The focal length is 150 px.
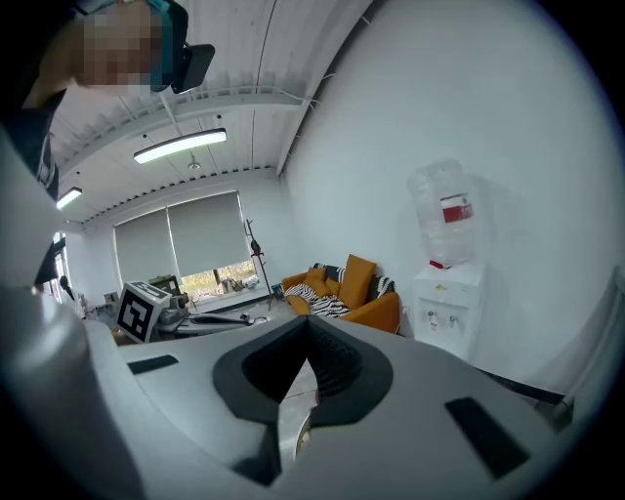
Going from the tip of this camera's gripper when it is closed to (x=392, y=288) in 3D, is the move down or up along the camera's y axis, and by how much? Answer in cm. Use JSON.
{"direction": "down", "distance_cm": 31.3}

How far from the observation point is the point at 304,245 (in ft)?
9.751

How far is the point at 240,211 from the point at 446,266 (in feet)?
11.475

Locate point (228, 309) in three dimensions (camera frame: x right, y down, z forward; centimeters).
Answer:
(-179.9, 137.3, 282.6)

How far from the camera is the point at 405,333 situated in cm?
107.4

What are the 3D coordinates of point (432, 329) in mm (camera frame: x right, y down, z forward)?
(623, 429, 568)

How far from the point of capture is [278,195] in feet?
10.578

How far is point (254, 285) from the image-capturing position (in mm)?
3100

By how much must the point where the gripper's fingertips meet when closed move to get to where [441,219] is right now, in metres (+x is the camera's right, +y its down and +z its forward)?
(0.546, -0.164, 0.376)

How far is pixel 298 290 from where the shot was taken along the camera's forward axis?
86.19 inches

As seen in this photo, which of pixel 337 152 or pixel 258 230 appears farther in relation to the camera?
pixel 258 230

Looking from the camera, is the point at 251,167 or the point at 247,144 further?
the point at 251,167

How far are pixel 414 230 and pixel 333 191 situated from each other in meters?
1.024

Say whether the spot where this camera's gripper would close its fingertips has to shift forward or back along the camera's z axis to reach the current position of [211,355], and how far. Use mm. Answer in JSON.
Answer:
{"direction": "back", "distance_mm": 57}

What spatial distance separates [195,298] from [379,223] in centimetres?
377.2

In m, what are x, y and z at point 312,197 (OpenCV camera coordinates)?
(0.021, -0.734, 2.168)

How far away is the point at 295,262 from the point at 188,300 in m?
2.589

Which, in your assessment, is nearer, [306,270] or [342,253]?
[342,253]

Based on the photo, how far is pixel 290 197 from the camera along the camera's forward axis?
3101 mm

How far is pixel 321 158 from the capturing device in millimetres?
1679

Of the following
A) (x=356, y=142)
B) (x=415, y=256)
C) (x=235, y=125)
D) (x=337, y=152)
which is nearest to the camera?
(x=415, y=256)

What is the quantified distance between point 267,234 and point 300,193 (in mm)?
1174

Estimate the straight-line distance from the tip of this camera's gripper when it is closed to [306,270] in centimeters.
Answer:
308.4

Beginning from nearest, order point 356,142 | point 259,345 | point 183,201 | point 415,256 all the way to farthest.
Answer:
point 259,345, point 415,256, point 356,142, point 183,201

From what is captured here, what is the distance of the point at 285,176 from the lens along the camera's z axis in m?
3.062

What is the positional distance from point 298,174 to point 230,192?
1719 millimetres

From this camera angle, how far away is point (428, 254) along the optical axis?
1.987 feet
